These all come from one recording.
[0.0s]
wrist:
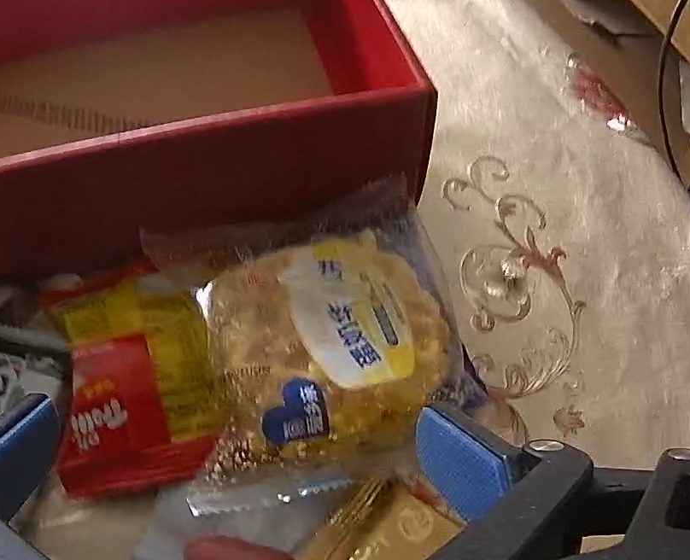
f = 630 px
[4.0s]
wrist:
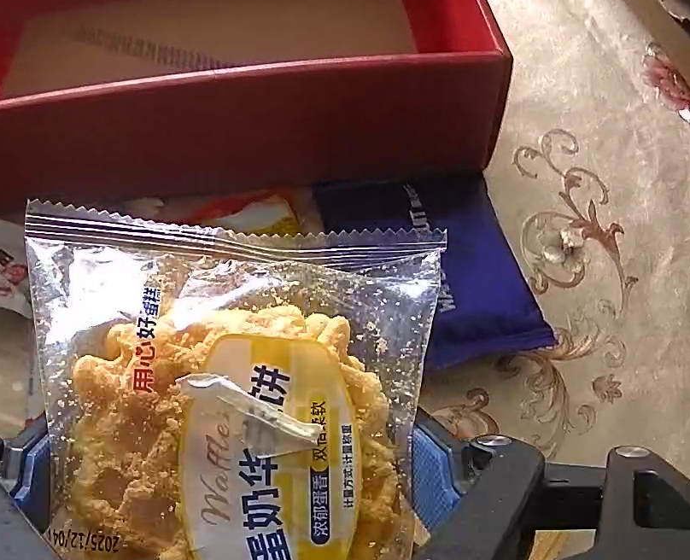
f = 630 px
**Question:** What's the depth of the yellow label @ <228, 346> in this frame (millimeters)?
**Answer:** 118

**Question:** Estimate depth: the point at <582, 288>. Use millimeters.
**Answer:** 254

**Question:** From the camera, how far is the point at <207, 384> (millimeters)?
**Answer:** 114

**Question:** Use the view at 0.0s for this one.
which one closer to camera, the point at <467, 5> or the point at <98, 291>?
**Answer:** point at <98, 291>

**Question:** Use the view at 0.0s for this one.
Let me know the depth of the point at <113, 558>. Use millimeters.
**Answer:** 194

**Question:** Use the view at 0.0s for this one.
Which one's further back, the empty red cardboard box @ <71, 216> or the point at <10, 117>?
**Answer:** point at <10, 117>

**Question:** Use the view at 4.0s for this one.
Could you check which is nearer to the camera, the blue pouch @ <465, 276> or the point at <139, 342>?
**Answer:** point at <139, 342>

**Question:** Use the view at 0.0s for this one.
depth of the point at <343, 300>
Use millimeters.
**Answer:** 203

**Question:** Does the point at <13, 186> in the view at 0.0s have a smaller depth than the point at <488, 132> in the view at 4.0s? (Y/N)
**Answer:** Y

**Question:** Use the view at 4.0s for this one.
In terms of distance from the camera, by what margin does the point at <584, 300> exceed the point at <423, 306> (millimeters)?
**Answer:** 114

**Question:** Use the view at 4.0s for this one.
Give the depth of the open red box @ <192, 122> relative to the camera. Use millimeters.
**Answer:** 240

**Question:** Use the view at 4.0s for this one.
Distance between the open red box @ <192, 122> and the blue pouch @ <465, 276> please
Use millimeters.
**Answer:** 121

